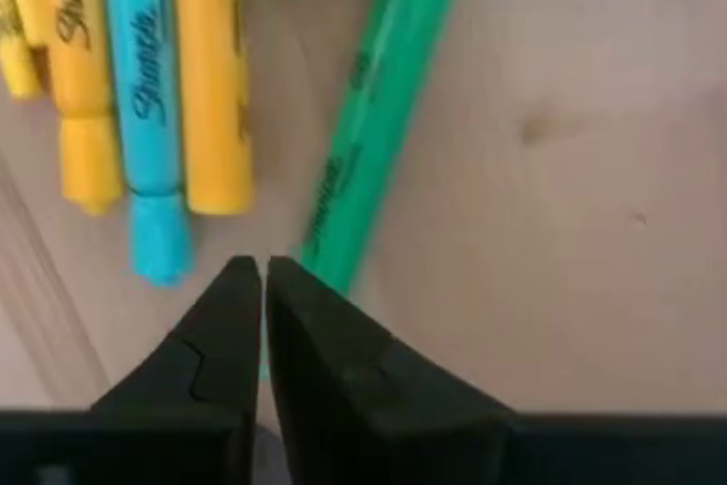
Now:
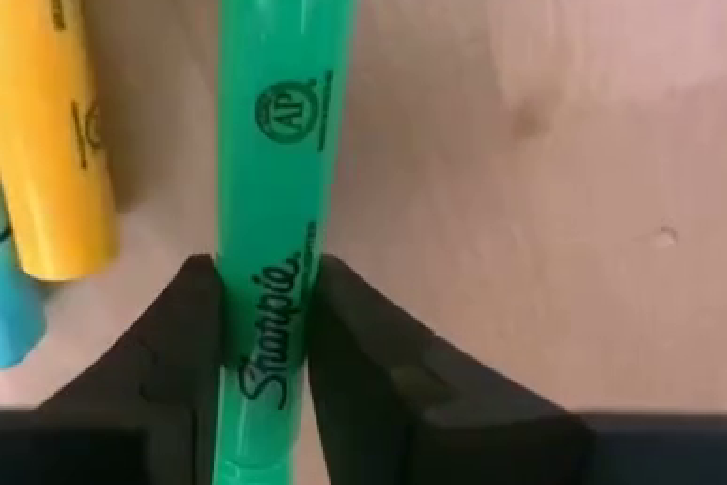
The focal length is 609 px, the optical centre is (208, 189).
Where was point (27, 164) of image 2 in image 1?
[207, 134]
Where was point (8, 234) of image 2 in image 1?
[183, 185]
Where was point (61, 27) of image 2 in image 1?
[238, 55]
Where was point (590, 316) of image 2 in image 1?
[588, 284]
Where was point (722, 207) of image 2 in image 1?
[677, 202]
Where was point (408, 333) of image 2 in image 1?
on the gripper
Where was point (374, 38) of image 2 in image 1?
[427, 73]
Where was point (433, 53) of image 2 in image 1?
[465, 84]
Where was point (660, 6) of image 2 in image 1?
[615, 59]
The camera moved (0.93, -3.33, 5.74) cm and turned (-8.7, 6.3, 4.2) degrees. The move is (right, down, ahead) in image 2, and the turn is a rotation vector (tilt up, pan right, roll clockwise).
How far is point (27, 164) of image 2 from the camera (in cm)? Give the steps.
Same point in image 1: (207, 134)
Lens distortion: small
With the camera's turn undone = (207, 134) rotated by (8.7, -6.3, -4.2) degrees = (131, 41)
Disparity in y = 41 - 164 = -123 px
Pixels from centre = 41 - 189 = -148 px
Depth = (focal length * move down - pixels from centre * move ahead) / disparity = (609 * (-3.33) - (-148) * 5.74) / (-123) = (-2027.97 - (-849.52)) / (-123) = -1178.45 / (-123) = 9.6 cm
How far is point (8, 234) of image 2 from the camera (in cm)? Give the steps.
Same point in image 1: (183, 185)
Lens distortion: small
With the camera's turn undone = (183, 185) rotated by (8.7, -6.3, -4.2) degrees = (111, 96)
Disparity in y = 96 - 234 = -138 px
Pixels from centre = 96 - 189 = -93 px
Depth = (focal length * move down - pixels from centre * move ahead) / disparity = (609 * (-3.33) - (-93) * 5.74) / (-138) = (-2027.97 - (-533.82)) / (-138) = -1494.15 / (-138) = 10.8 cm
